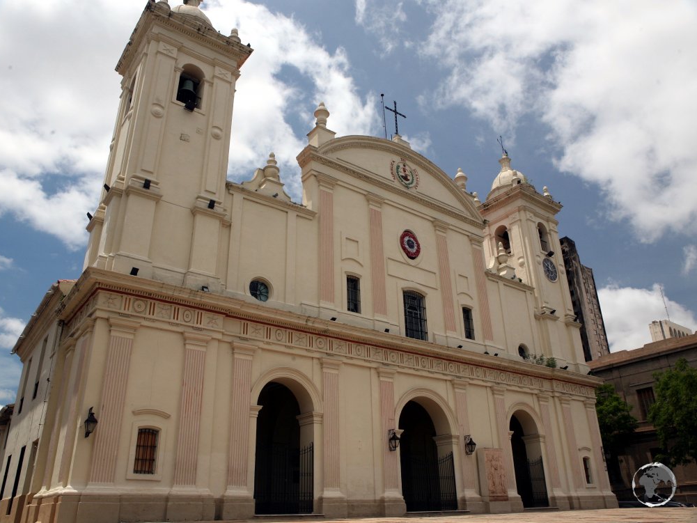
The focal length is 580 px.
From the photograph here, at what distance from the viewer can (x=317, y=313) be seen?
711 inches

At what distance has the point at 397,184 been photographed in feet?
75.0

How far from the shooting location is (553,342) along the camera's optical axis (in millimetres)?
25997

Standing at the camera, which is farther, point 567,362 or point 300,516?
point 567,362

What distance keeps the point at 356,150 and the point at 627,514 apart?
1460cm

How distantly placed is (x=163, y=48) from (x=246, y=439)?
12.1 meters

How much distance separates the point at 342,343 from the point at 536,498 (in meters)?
10.6

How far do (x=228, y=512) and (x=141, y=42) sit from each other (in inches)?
572

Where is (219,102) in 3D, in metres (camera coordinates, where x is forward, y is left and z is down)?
(18.84, 4.16, -5.15)

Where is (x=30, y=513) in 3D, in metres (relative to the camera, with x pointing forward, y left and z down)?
(13.30, 7.23, 5.74)

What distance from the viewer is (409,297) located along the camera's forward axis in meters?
21.4

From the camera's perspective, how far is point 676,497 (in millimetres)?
30578

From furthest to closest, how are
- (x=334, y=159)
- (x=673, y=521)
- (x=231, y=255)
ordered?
(x=334, y=159) > (x=231, y=255) > (x=673, y=521)

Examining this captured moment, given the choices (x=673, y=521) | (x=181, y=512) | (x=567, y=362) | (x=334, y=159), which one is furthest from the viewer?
(x=567, y=362)

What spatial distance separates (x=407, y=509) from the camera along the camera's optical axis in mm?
19302

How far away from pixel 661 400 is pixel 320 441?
2184 centimetres

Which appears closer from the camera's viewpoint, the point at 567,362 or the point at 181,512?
the point at 181,512

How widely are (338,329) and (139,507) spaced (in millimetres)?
7344

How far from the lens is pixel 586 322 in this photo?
203ft

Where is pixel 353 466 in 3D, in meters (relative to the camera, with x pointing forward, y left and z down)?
(16.87, -0.14, 5.93)

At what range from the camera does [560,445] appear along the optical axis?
76.9 feet

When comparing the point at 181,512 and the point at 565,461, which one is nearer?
the point at 181,512

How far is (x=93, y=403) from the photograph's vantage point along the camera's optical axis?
13133mm
